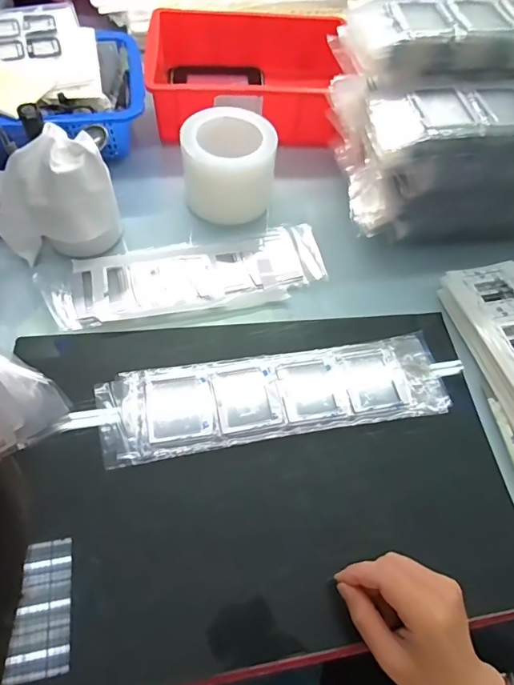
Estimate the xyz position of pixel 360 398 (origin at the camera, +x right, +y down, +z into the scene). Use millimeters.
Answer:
(103, 55, 462)

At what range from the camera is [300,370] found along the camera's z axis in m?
0.473

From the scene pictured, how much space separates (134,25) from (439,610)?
893 millimetres

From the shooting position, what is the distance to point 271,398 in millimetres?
453

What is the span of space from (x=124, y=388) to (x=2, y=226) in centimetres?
23.6

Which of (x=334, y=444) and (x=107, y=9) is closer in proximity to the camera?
(x=334, y=444)

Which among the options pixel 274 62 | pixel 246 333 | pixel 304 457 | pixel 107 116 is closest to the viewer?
pixel 304 457

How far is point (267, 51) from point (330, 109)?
208 millimetres

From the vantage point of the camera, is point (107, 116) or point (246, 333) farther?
point (107, 116)

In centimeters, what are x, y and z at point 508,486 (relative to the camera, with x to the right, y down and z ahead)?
(23.8, 13.6, 43.9)

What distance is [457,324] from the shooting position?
51.7 cm

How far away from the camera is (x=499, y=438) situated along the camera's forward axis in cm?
45.8

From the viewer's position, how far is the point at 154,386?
45.3 cm

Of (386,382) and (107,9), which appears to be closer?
(386,382)

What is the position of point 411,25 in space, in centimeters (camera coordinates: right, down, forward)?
(15.7, -32.4, 47.4)

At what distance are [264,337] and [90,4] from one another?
67.5 centimetres

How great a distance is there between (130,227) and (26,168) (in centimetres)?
16.2

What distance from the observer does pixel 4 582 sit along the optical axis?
0.407m

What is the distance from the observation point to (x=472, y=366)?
499 millimetres

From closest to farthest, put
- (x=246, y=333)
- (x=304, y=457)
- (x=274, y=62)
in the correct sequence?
(x=304, y=457) < (x=246, y=333) < (x=274, y=62)

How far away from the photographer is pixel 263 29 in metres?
0.688

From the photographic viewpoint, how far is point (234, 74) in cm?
74.3

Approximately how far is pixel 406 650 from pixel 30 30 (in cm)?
79.0
